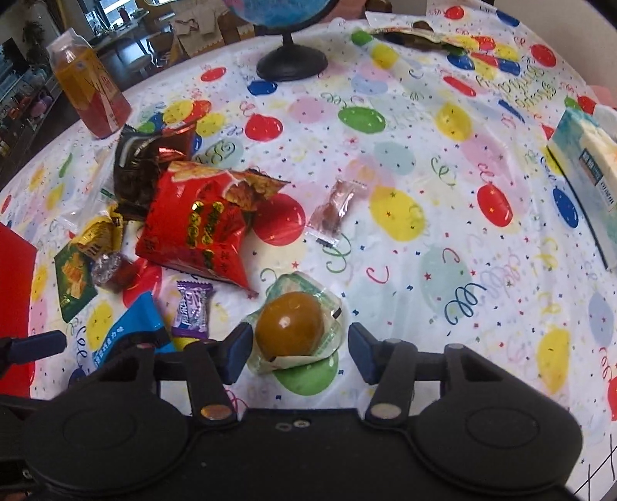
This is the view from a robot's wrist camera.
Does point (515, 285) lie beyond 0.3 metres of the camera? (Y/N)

N

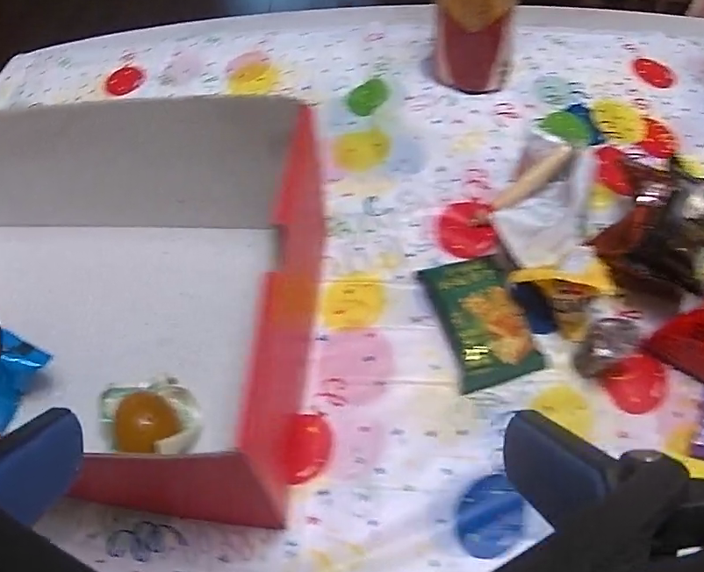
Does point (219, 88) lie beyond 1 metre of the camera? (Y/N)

N

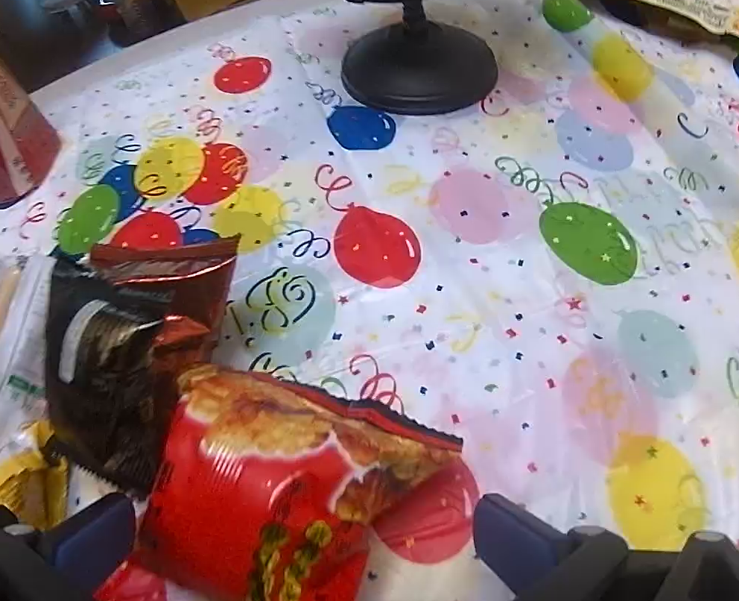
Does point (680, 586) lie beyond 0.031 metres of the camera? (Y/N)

Y

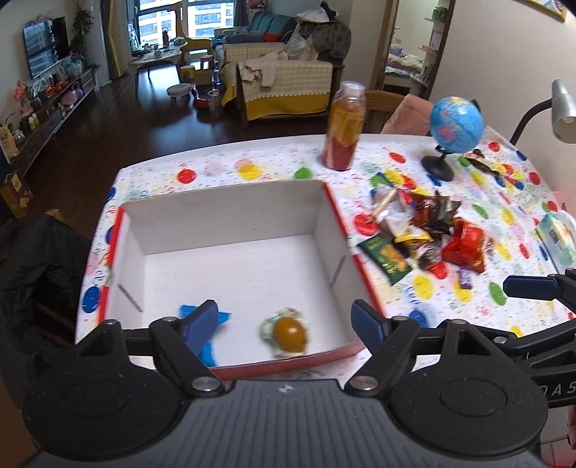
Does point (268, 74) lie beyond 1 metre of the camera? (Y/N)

Y

